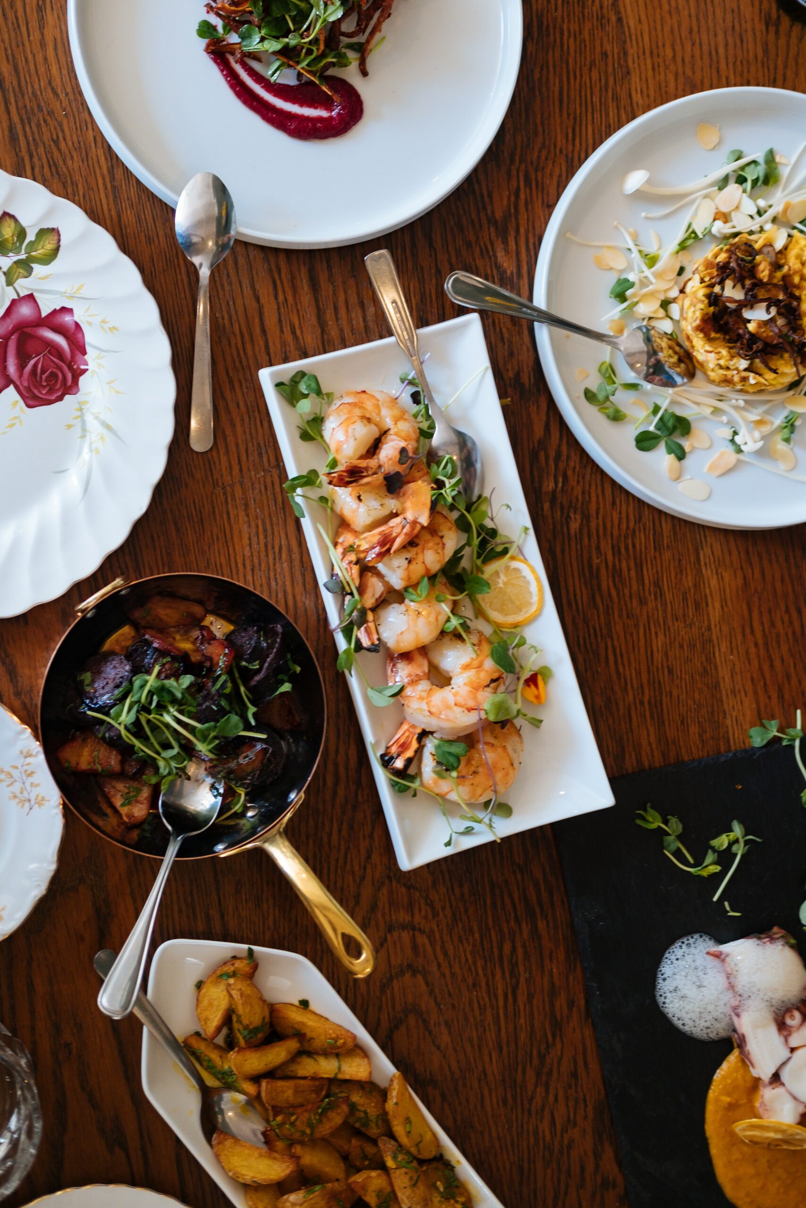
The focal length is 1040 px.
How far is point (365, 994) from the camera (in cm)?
67.8
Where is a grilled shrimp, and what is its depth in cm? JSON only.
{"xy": [456, 693], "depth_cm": 61.7}
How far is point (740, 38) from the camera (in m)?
0.69
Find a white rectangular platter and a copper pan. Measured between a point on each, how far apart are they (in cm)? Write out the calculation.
White rectangular platter: pixel (564, 715), depth ≈ 65.1 cm
Copper pan: pixel (264, 801), depth ≈ 62.7 cm
Offset in the image plane ≈ 19.1 cm
Depth offset = 65.1 - 62.7 = 2.4 cm
Total distance = sqrt(offset in the image plane^2 + depth offset^2) = sqrt(19.1^2 + 2.4^2) = 19.3 cm
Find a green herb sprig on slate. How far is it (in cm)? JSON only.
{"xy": [712, 852], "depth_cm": 70.3}
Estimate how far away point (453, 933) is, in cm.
68.4
